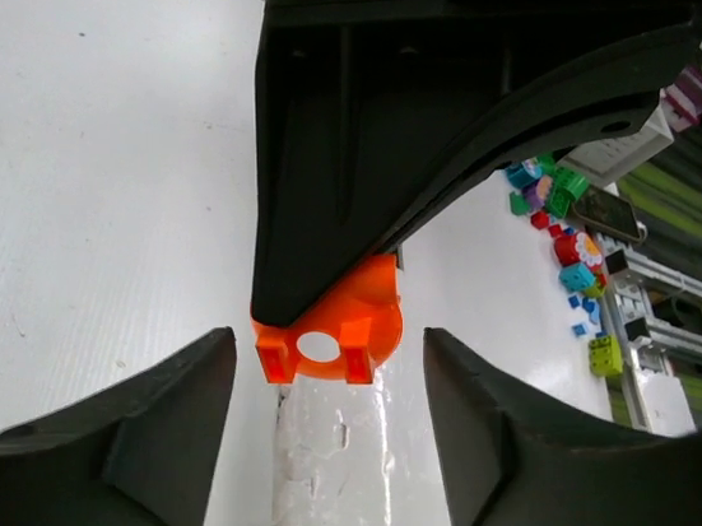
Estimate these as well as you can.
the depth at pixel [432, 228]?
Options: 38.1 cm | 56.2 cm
56.2 cm
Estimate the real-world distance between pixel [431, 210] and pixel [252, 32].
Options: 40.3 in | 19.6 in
19.6 in
